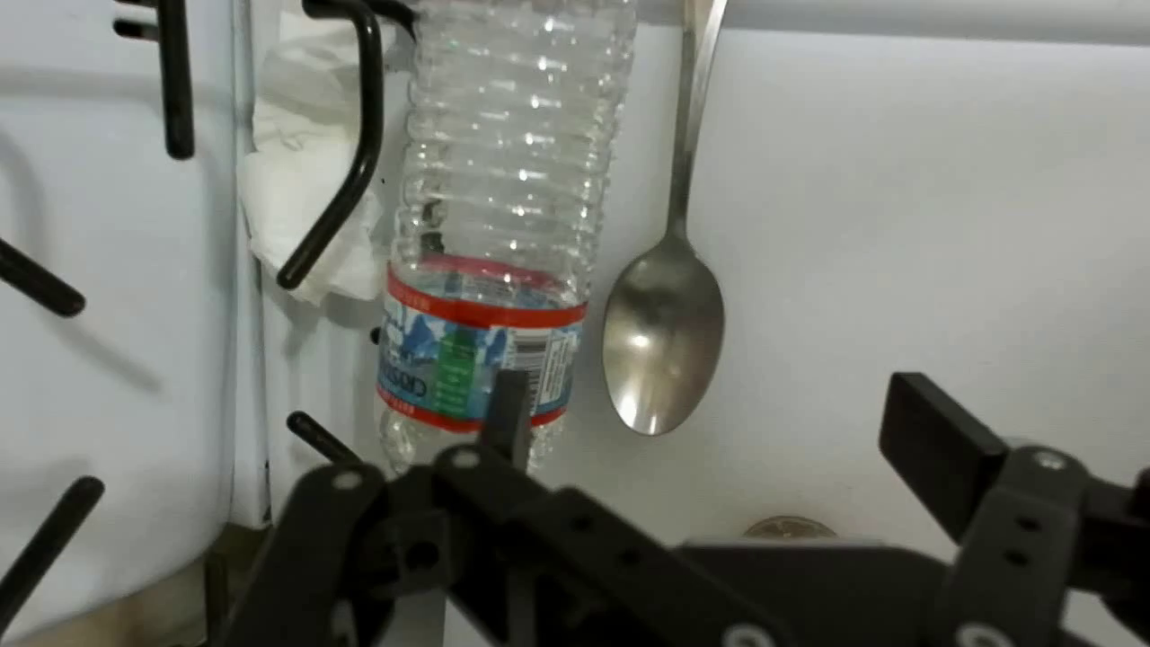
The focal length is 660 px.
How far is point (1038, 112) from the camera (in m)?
0.20
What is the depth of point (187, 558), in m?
0.30
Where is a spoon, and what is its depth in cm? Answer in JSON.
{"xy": [666, 342], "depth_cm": 22.1}
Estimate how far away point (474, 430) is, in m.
0.20
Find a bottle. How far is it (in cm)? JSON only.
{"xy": [517, 171], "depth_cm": 19.2}
